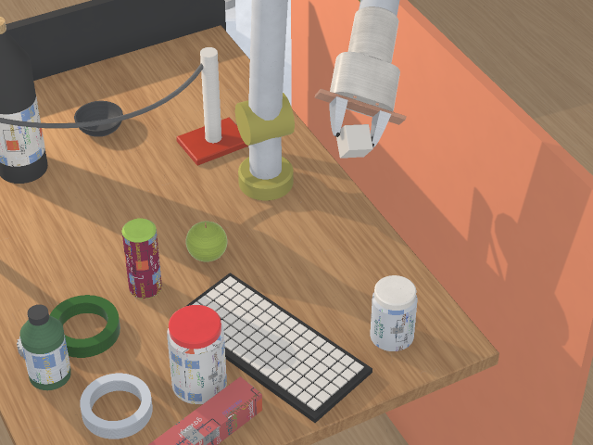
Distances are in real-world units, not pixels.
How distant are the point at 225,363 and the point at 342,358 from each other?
0.597ft

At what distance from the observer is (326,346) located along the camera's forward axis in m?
1.996

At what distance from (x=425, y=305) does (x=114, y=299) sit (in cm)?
49.8

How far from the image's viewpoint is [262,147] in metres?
2.202

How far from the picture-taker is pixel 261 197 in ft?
7.391

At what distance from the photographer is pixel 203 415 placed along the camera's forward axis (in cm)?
186.9

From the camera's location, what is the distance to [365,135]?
5.926 ft

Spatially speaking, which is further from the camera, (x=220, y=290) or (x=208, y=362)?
(x=220, y=290)

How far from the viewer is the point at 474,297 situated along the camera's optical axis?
7.897ft

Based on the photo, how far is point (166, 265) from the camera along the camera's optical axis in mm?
2146

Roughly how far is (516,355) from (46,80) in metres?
1.028

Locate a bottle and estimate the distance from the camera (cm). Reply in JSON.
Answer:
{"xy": [44, 349], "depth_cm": 189.3}

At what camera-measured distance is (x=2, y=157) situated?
2.260 meters

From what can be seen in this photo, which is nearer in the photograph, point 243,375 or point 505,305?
point 243,375

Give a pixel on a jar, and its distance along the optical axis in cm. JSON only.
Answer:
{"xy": [393, 313], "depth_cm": 194.7}

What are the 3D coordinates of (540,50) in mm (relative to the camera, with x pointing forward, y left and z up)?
(4043, -756, 532)

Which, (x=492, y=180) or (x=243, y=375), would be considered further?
(x=492, y=180)

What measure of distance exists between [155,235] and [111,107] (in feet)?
1.568

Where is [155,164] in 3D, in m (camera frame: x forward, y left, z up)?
(2.332, 0.252, 0.103)
